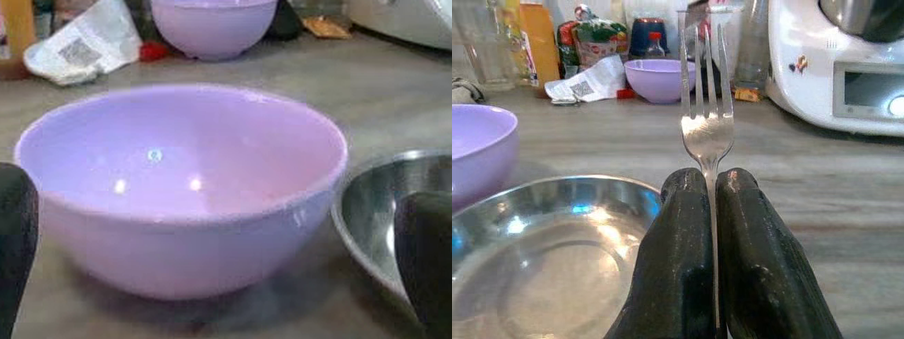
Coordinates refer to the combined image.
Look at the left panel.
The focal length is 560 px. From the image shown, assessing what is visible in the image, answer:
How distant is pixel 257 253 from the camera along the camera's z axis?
0.208 metres

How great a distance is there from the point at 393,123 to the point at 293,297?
0.238 metres

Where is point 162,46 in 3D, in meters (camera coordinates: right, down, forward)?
(-0.070, -0.135, 0.605)

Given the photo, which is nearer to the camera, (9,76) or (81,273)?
(81,273)

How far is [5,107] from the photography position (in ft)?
1.526

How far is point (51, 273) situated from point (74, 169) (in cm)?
5.0

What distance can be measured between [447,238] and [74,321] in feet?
0.580

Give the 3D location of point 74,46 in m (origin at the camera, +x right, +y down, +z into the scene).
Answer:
(-0.156, -0.127, 0.562)

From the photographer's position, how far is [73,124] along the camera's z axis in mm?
270

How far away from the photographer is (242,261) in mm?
208

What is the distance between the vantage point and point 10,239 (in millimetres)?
84

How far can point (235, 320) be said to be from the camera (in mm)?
232

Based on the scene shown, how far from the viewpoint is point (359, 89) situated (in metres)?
0.517

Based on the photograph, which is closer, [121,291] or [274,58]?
[121,291]

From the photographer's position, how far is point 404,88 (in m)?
0.522

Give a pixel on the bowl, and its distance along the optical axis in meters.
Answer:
(182, 183), 0.290 meters

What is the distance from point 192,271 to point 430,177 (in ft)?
0.506
